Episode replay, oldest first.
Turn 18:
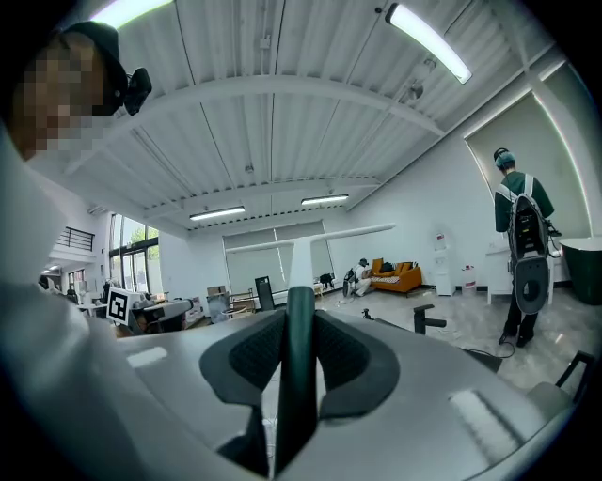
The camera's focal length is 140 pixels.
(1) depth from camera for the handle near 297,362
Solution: 0.09 m.
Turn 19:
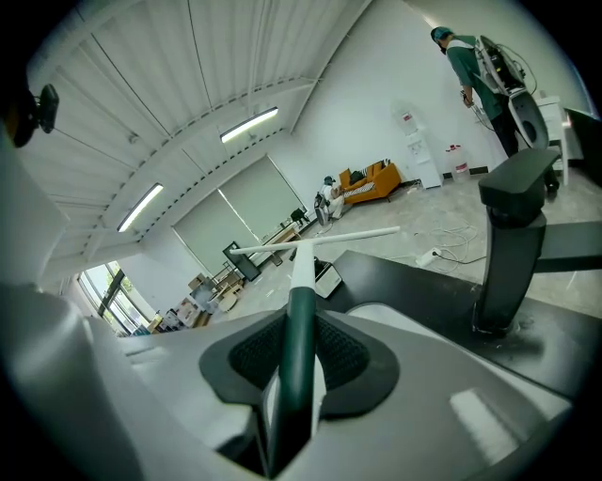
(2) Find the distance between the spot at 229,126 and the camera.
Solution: 2.20 m.
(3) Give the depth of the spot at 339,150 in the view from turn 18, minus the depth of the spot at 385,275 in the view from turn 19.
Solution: 1.90 m.
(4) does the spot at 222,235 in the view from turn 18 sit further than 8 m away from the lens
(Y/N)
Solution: N.
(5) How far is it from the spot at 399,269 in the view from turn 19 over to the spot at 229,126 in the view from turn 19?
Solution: 3.46 m.
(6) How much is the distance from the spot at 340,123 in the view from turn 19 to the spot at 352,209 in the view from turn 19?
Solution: 2.01 m.
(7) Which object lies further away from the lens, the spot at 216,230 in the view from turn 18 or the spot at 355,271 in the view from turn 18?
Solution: The spot at 216,230 in the view from turn 18.
